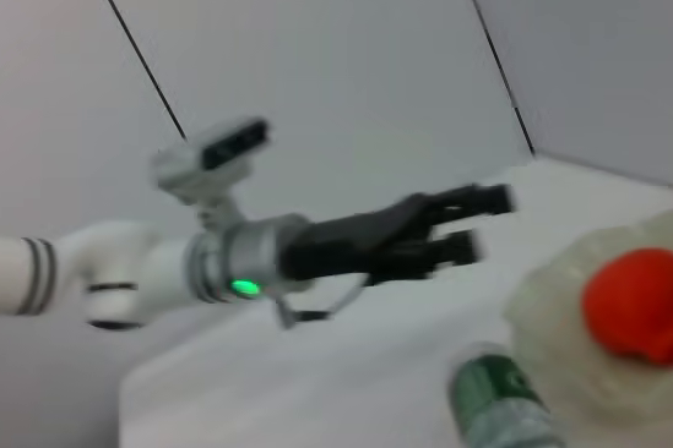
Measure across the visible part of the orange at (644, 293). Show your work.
Actual span ~ 8.0 cm
Endpoints: (644, 249), (644, 361)
Span in pixels = 361 - 249 = 112 px
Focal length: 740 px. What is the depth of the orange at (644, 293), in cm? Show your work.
Depth = focal length * actual span / span in pixels = 740 * 8.0 / 112 = 52.9 cm
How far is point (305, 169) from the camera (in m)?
0.89
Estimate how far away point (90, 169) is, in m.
0.81
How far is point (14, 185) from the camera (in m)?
0.79
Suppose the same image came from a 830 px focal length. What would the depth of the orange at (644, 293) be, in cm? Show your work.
Depth = focal length * actual span / span in pixels = 830 * 8.0 / 112 = 59.3 cm
